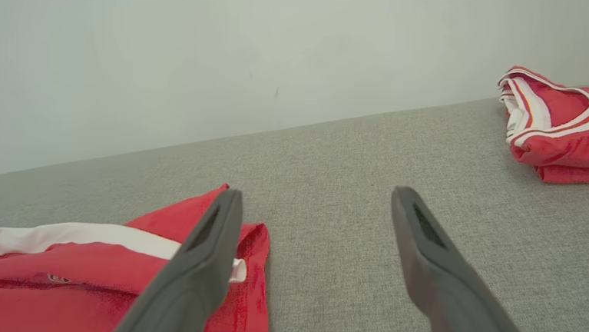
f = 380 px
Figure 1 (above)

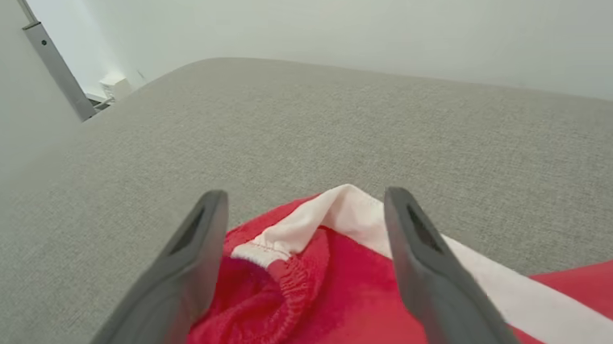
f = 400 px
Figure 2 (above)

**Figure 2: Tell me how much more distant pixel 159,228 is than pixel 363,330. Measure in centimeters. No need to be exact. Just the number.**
11

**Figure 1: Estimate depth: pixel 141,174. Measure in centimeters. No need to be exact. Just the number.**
42

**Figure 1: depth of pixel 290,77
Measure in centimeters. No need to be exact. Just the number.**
61

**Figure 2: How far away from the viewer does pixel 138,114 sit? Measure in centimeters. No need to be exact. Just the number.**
48

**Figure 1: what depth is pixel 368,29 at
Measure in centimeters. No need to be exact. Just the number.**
56

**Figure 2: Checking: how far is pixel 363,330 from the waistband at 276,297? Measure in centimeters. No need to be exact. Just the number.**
4

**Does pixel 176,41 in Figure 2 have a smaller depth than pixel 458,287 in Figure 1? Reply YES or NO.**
NO

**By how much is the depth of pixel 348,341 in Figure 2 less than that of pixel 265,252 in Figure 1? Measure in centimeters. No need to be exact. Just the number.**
8

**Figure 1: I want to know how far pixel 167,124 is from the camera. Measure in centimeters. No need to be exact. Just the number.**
68

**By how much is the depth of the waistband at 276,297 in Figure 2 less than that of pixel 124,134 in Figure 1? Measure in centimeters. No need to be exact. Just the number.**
51

